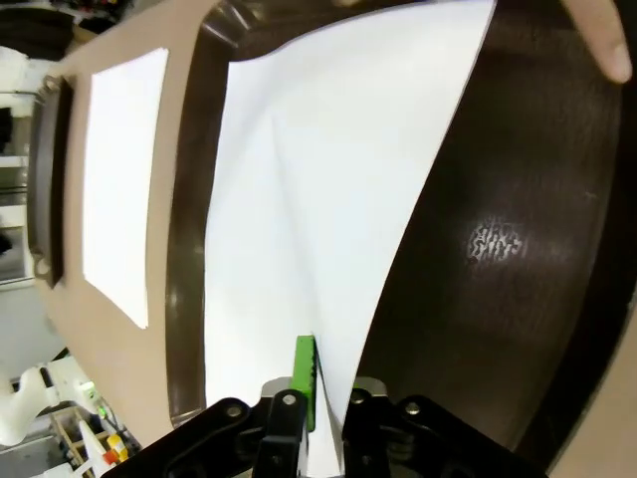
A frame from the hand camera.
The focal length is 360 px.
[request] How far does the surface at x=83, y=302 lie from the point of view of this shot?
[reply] roughly 49.1 cm
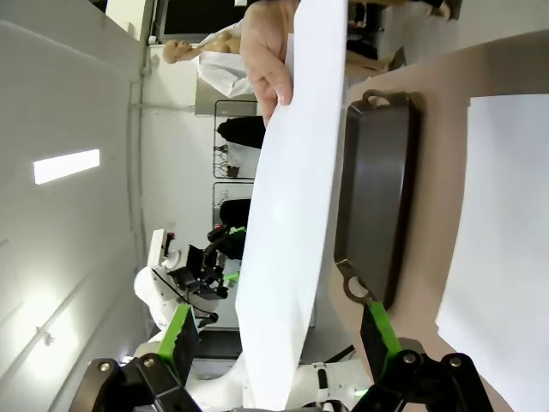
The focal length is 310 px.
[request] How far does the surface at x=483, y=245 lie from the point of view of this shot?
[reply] roughly 29.0 cm
